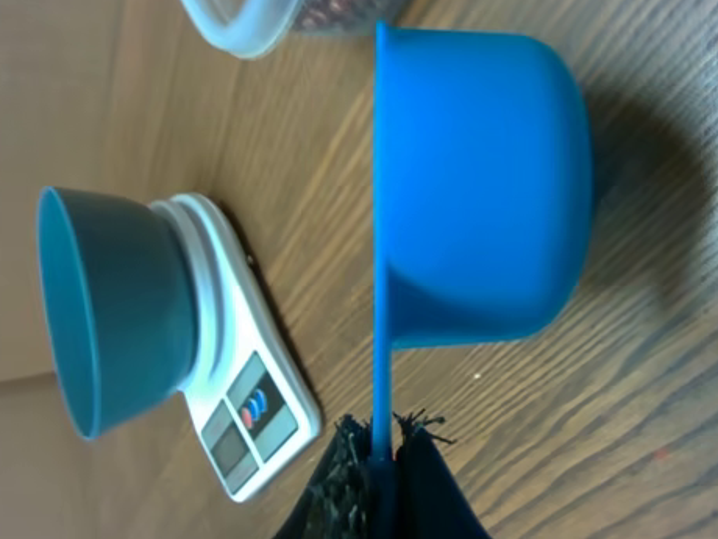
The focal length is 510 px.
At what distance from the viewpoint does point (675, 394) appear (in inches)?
5.83

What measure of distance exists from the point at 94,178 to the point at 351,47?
0.550 meters

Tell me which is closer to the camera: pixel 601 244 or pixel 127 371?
pixel 601 244

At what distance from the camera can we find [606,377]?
165 millimetres

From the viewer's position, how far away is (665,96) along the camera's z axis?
0.464 feet

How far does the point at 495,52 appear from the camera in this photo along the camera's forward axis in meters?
0.104

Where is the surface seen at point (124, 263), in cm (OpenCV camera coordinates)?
(-13.3, -0.4, 29.8)

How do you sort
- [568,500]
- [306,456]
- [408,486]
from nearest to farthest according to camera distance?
1. [408,486]
2. [568,500]
3. [306,456]

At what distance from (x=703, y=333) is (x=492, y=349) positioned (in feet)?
0.257

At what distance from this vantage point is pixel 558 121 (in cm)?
9.8

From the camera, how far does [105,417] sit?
0.306 m

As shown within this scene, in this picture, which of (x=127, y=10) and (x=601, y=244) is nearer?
(x=601, y=244)

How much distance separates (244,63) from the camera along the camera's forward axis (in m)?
0.336

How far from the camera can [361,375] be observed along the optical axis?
27.1 cm

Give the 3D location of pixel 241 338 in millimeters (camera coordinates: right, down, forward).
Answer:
(-74, 44, 330)

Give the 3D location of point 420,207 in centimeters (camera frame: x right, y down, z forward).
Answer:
(1.2, -1.2, 9.4)

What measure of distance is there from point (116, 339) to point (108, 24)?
41.0cm

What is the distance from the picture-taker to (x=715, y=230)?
135 millimetres

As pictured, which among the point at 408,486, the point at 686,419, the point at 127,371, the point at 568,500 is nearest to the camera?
the point at 408,486

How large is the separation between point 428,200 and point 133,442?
26.81 inches

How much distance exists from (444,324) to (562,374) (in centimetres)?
9.8

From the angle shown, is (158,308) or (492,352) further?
(158,308)

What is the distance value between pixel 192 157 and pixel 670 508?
1.283 feet
